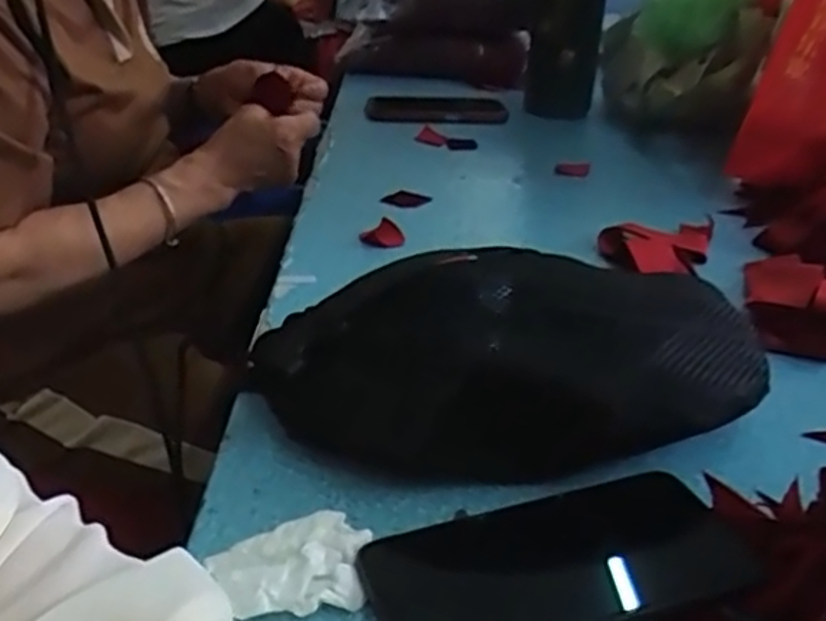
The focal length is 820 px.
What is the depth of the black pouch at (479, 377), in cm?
44.5
